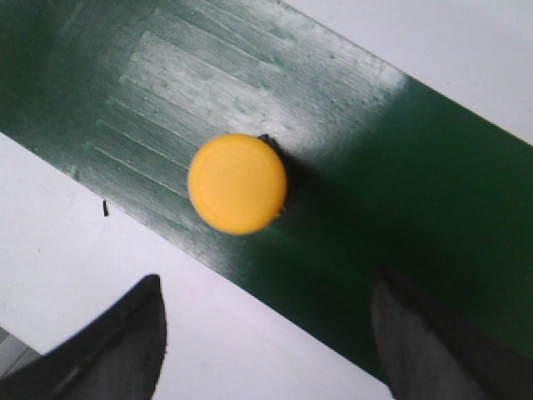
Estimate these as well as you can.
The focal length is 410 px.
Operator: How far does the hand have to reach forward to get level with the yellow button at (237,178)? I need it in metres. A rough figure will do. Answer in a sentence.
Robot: Moving straight along its axis, the tool tip reaches the level of the yellow button at (237,178) after 0.04 m.
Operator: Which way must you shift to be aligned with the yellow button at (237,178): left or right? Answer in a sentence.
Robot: For alignment with the yellow button at (237,178), the direction of travel is left.
